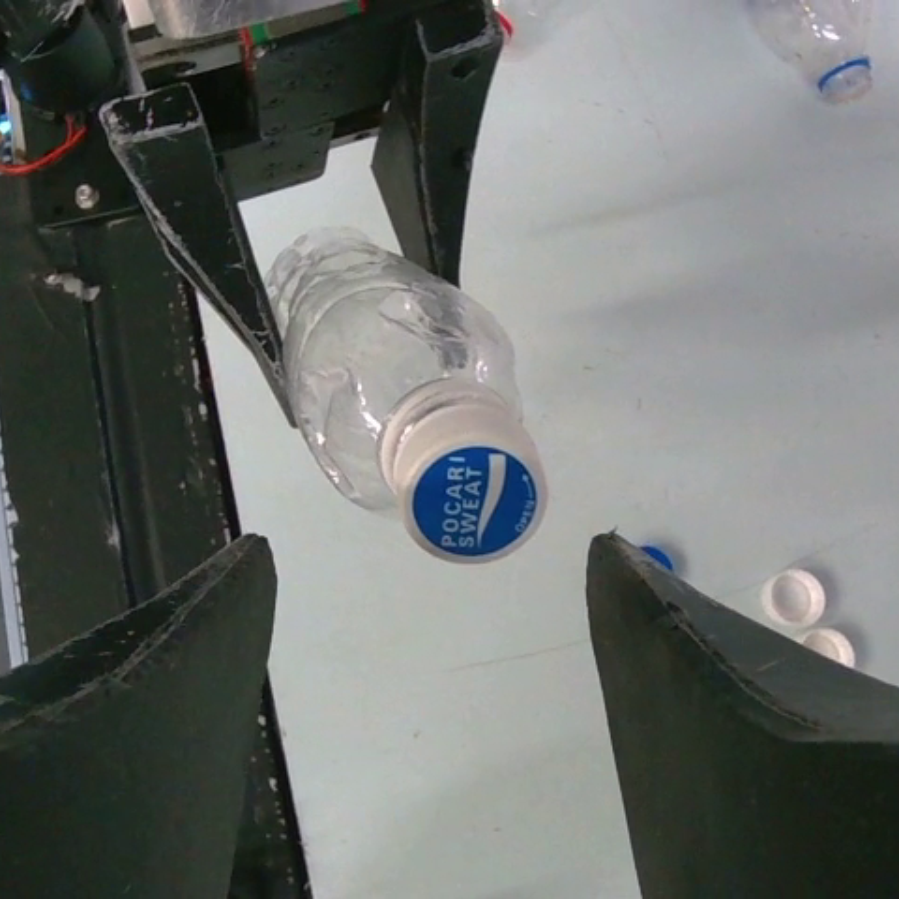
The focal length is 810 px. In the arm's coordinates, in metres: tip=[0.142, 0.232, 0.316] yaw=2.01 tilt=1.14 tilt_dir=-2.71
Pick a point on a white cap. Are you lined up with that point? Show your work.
White cap: pixel (461, 463)
Going straight down, the gripper lands at: (427, 554)
Offset right in the picture ≈ 0.006 m
Offset up in the picture ≈ 0.016 m
Picture right, in the arm's axes = (cos(yaw), sin(yaw)) = (cos(2.01), sin(2.01)) = (-0.425, 0.905)
Picture up, in the arm's axes = (-sin(yaw), cos(yaw)) = (-0.905, -0.425)
Move = offset right · picture right + offset up · picture up = 0.006 · (-0.425, 0.905) + 0.016 · (-0.905, -0.425) = (-0.017, -0.001) m
New position = tip + move = (0.142, 0.232) + (-0.017, -0.001) = (0.125, 0.231) m
Length of the move = √((-0.017)² + (-0.001)²) = 0.017 m
Lined up (within 0.02 m)? 0.017 < 0.02, so yes
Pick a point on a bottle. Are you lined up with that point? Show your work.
Bottle: pixel (394, 345)
Going straight down, the gripper lands at: (427, 554)
Offset right in the picture ≈ -0.008 m
Offset up in the picture ≈ 0.054 m
Picture right, in the arm's axes = (cos(yaw), sin(yaw)) = (cos(2.01), sin(2.01)) = (-0.425, 0.905)
Picture up, in the arm's axes = (-sin(yaw), cos(yaw)) = (-0.905, -0.425)
Move = offset right · picture right + offset up · picture up = -0.008 · (-0.425, 0.905) + 0.054 · (-0.905, -0.425) = (-0.045, -0.030) m
New position = tip + move = (0.142, 0.232) + (-0.045, -0.030) = (0.097, 0.202) m
Length of the move = √((-0.045)² + (-0.030)²) = 0.054 m
Lined up (within 0.02 m)? 0.054 ≥ 0.02, so no
